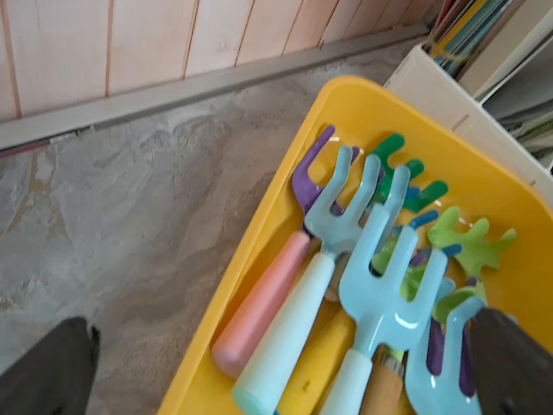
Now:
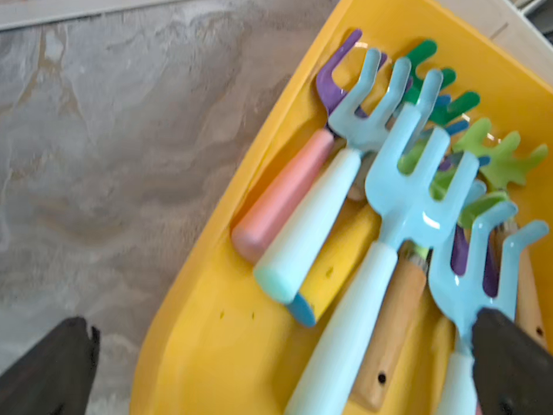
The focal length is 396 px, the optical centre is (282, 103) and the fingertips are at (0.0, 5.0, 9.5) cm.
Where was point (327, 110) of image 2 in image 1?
[303, 209]
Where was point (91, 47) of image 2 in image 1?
[80, 164]
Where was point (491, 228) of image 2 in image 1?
[465, 321]
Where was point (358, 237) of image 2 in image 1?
[334, 345]
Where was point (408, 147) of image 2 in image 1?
[380, 245]
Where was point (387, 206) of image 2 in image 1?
[361, 311]
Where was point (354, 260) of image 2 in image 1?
[330, 371]
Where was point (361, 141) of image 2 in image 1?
[335, 241]
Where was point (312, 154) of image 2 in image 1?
[289, 258]
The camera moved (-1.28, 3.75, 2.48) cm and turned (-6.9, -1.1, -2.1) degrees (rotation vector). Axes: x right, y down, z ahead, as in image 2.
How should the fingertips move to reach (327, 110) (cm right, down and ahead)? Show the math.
Match in image 1: (303, 209)
Lens distortion: small, but non-square pixels can throw off triangulation
Estimated depth: about 31.2 cm
Right of the camera = (x - centre x) * depth / focal length = (327 - 282) * 31.2 / 396 = 3.5 cm
Down from the camera = (y - centre y) * depth / focal length = (110 - 103) * 31.2 / 396 = 0.6 cm
From the fingertips = (right, down, depth) - fingertips = (3.5, 0.6, 31.2) - (0.0, 5.0, 9.5) = (3.5, -4.4, 21.7) cm
Between the fingers? no
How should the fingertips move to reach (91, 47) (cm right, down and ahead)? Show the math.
Match in image 1: (80, 164)
Lens distortion: small, but non-square pixels can throw off triangulation
Estimated depth: about 27.2 cm
Right of the camera: about -13.1 cm
Down from the camera: about -3.6 cm
From the fingertips = (right, down, depth) - fingertips = (-13.1, -3.6, 27.2) - (0.0, 5.0, 9.5) = (-13.1, -8.6, 17.7) cm
Between the fingers? no
